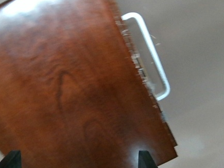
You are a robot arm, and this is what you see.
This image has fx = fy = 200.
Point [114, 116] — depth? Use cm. Roughly 31.5 cm from the viewpoint.
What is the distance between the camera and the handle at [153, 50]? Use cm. That's 50.3 cm.
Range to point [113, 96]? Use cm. Somewhere near 30.3 cm.
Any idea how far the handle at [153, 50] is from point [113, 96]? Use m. They're about 0.245 m apart.
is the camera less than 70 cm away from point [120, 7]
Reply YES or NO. YES
